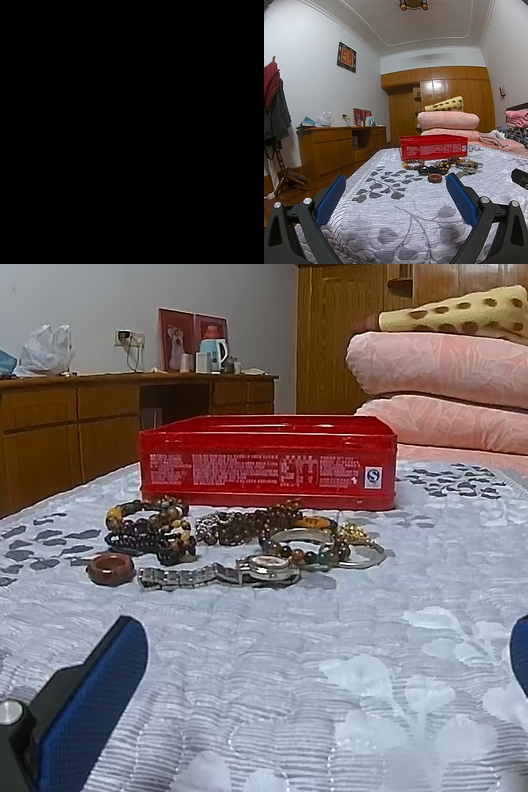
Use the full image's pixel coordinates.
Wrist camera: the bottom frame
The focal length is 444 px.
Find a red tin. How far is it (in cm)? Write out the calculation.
Position in the image: (267, 465)
Edges: (140, 458), (395, 464)
Size in the image = √((395 - 140)² + (464 - 458)²) = 255 px
Real size ≈ 23.8 cm
Distance from the camera = focal length · real size / size in the image = 444 · 23.8 / 255 = 41.4 cm
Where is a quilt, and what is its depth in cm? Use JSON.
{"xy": [328, 746], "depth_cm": 12.6}
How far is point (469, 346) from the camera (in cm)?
108.4
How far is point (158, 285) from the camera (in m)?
2.464
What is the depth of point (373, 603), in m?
0.226
